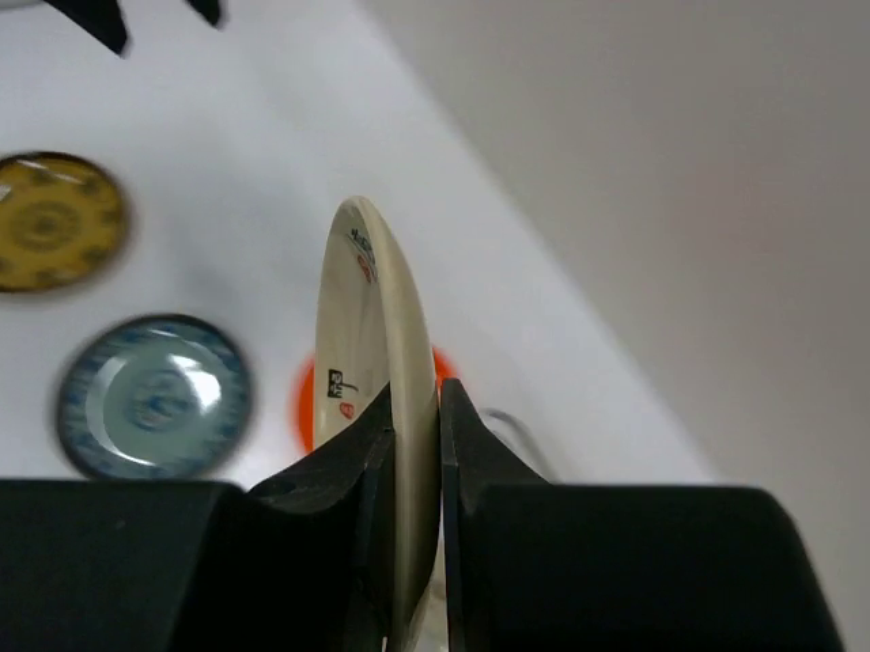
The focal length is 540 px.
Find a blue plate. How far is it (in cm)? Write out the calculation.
Position in the image: (155, 397)
Edge pixels: (59, 397), (250, 397)
Span in pixels = 250 - 59 = 191 px
Real span ≈ 14.8 cm
Distance = focal length × real span / span in pixels = 540 × 14.8 / 191 = 41.8 cm
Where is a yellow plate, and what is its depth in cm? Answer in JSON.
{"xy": [64, 216], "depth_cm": 48.0}
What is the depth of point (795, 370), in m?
0.41
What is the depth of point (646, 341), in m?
0.55
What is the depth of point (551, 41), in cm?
48.4
